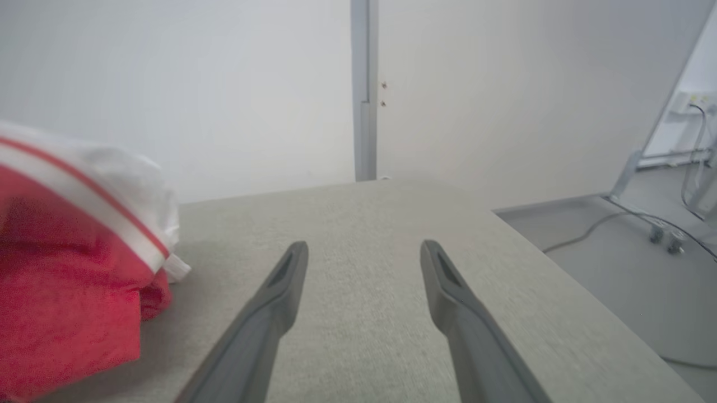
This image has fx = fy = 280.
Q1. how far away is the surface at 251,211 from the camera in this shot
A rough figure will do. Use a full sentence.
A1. The camera is separated from the surface at 251,211 by 37 centimetres.

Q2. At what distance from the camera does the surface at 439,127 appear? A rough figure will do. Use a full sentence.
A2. The range from the camera to the surface at 439,127 is 62 centimetres.

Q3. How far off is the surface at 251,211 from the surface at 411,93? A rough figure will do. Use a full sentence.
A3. distance from the surface at 411,93 to the surface at 251,211 is roughly 40 centimetres

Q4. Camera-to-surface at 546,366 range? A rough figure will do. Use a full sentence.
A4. In this image, the depth of the surface at 546,366 is roughly 19 centimetres.

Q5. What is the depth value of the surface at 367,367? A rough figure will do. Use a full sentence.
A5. The surface at 367,367 sits 20 centimetres from the camera.

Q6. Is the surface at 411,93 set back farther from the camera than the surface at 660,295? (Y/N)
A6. N

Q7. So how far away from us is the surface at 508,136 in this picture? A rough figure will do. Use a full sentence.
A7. The surface at 508,136 appears at a camera distance of 69 centimetres.

